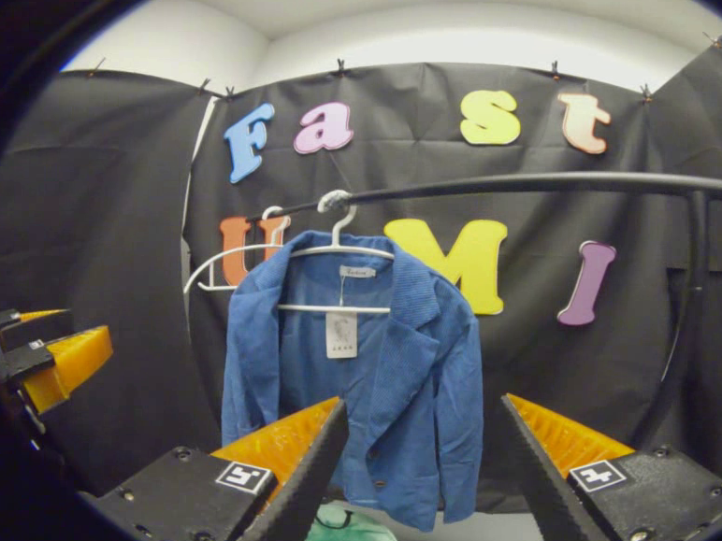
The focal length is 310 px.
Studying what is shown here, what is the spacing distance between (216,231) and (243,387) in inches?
29.18

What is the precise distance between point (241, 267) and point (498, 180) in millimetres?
878

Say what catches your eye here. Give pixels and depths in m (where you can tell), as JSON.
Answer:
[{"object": "jacket", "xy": [381, 381], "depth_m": 0.405}, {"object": "black upright post", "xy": [685, 316]}, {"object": "rail", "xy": [549, 185], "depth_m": 0.209}]

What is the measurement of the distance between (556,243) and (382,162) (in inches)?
23.61

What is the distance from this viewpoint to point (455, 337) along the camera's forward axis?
41.1 cm

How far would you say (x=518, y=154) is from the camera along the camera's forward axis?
0.796 m

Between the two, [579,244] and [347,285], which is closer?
[347,285]

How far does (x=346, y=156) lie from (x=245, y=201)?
393 millimetres

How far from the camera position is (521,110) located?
31.11 inches

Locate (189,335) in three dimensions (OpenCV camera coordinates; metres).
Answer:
(-0.672, 0.264, 0.994)

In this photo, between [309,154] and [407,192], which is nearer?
[407,192]

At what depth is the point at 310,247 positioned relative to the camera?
0.455 meters

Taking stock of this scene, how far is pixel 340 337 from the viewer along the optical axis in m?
0.468

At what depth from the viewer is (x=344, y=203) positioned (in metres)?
0.427

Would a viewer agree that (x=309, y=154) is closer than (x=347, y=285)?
No

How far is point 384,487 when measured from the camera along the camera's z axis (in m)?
0.422

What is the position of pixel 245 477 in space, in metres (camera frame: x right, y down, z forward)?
(-0.041, 0.070, 0.067)

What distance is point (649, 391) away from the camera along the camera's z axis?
56.9cm
